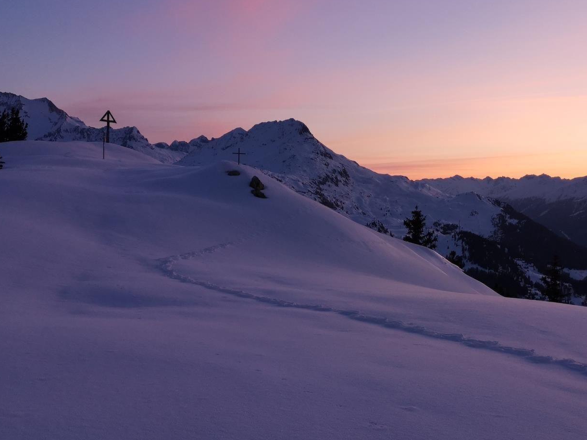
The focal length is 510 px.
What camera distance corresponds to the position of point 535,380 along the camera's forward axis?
334 inches

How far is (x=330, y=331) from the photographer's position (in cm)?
1163

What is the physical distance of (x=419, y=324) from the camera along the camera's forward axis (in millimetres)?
12531

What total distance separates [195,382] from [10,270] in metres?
11.6

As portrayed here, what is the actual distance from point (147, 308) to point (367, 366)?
7085 millimetres

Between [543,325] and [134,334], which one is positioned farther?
[543,325]

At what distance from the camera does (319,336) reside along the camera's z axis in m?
11.0

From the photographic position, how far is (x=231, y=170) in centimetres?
4491

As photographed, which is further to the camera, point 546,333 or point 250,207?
point 250,207

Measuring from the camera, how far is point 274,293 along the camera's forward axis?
16.7m

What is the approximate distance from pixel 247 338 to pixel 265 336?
411 mm

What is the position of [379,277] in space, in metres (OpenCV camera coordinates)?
(4.99, 3.34, 28.74)

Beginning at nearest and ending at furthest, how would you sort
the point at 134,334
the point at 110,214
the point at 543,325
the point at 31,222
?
1. the point at 134,334
2. the point at 543,325
3. the point at 31,222
4. the point at 110,214

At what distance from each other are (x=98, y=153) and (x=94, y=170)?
1957 centimetres

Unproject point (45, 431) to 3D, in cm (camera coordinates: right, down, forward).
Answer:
(-280, 243, 604)

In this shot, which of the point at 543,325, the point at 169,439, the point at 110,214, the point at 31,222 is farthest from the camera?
the point at 110,214

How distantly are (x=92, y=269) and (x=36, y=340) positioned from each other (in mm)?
9720

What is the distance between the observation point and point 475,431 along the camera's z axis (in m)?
6.30

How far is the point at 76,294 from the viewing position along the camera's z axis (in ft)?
49.7

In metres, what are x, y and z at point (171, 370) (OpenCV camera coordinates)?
(-1.89, 2.39, 8.15)

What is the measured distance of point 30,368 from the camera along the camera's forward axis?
8.07 metres

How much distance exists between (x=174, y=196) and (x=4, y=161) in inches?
939

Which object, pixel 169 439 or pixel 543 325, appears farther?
pixel 543 325
